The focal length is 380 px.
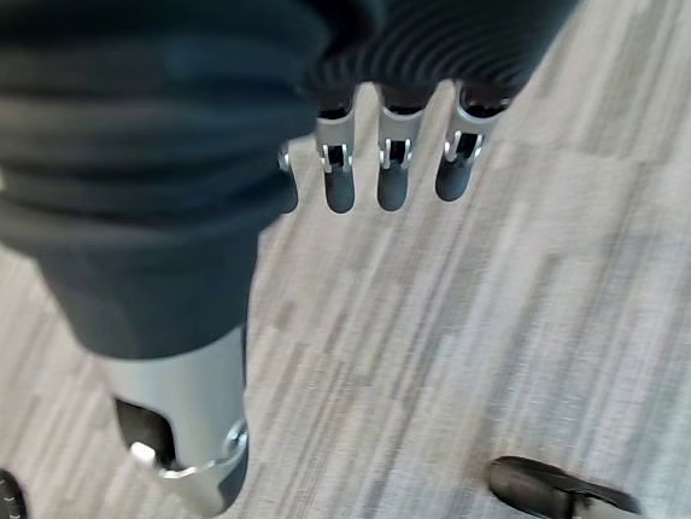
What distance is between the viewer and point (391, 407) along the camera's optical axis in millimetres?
632

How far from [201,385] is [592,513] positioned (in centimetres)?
57.3

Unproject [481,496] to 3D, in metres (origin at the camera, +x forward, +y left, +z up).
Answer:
(0.562, -0.203, -0.354)

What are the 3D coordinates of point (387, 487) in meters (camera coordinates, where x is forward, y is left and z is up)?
(0.601, -0.069, -0.369)

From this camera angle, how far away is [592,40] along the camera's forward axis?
702mm

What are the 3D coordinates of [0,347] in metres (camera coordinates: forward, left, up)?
(1.020, 1.000, -0.253)

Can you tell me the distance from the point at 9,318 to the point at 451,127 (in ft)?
4.548

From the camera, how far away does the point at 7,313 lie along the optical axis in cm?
104.7

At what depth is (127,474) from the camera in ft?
2.500

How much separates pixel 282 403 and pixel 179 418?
2.239 ft

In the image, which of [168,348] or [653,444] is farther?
[653,444]

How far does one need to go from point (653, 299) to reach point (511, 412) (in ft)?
0.839

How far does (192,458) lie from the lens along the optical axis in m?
0.066

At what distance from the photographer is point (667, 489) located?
0.509 m

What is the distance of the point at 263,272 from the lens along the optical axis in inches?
30.96

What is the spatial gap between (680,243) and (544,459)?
1.211 ft

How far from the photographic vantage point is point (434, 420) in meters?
0.607

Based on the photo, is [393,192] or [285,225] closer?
[393,192]

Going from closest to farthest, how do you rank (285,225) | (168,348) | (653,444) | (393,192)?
(168,348) < (393,192) < (653,444) < (285,225)

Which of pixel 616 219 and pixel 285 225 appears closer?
pixel 616 219

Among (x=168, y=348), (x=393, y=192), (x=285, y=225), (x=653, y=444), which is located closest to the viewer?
(x=168, y=348)

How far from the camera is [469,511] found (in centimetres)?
56.1

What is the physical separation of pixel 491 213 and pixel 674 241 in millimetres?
250
